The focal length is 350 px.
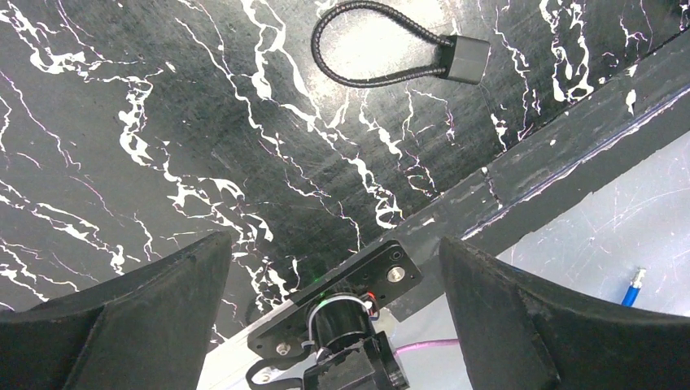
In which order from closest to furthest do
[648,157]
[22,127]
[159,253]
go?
[22,127] → [159,253] → [648,157]

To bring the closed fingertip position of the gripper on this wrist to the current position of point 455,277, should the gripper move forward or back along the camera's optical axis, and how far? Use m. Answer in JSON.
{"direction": "back", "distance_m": 0.021}

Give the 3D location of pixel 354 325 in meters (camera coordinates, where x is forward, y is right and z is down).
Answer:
(0.327, 0.015, 0.119)

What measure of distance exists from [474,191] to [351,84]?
0.177 m

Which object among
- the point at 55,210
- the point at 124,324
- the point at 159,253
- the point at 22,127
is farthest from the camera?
the point at 159,253

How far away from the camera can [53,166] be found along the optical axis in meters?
0.256

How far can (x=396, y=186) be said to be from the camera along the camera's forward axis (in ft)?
1.099

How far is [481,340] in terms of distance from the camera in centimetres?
10.6

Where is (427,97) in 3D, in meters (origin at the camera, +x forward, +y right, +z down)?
(0.301, 0.076, -0.087)

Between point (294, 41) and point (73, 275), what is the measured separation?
27.1 centimetres

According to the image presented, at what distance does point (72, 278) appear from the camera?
0.300m

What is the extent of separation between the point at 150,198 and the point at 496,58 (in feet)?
1.026

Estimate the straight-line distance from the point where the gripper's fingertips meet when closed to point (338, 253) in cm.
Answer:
21.0

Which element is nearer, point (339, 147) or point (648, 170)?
point (339, 147)

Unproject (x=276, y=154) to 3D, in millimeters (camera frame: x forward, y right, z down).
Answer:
(293, -52, -36)

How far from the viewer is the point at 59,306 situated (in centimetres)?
7.1

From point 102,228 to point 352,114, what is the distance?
0.227m

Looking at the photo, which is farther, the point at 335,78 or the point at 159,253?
the point at 159,253

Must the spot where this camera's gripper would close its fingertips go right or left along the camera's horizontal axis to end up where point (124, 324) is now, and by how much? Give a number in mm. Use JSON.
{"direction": "left", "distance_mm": 45}

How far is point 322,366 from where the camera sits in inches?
10.93

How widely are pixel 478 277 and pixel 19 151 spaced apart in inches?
12.17

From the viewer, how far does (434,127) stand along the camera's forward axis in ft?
1.034

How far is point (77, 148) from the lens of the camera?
0.836 feet

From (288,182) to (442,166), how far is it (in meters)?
0.147

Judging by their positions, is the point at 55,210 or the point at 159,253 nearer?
the point at 55,210

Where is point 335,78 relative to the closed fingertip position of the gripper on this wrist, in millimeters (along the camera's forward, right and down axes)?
(122, 0, -110)

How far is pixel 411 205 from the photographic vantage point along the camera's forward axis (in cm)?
34.9
